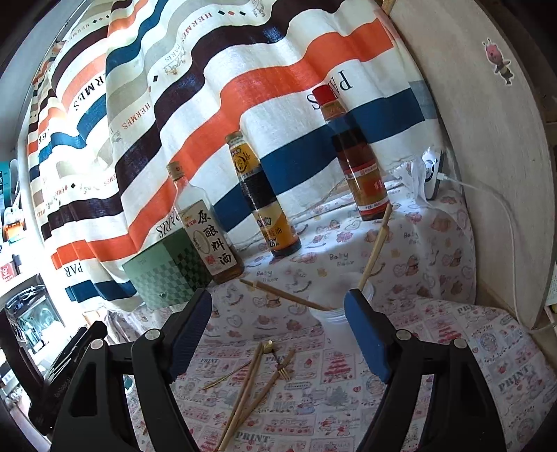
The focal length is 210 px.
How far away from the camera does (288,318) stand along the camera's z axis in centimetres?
39.6

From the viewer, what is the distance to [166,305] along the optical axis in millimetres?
417

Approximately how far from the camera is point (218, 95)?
31.0 cm

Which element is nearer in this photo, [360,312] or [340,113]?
[360,312]

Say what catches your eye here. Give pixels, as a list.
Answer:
- desk (487, 365)

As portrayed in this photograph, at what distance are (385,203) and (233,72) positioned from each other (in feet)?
1.12

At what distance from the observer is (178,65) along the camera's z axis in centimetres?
31.2

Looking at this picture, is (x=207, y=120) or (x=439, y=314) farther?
(x=207, y=120)

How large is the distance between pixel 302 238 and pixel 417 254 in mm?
231

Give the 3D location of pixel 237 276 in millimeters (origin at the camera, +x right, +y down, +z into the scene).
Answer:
(-81, 84, 411)

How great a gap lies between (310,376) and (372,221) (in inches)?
10.92

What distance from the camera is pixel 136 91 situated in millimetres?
346

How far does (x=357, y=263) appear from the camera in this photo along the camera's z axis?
33.4 cm

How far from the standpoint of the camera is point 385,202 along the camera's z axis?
1.115 ft

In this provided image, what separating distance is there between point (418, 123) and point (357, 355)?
0.41 meters

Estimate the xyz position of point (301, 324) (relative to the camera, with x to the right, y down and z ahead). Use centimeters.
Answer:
(4.5, 18.0, 39.7)

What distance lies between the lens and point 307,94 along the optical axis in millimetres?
338

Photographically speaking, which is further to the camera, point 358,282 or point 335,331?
point 358,282
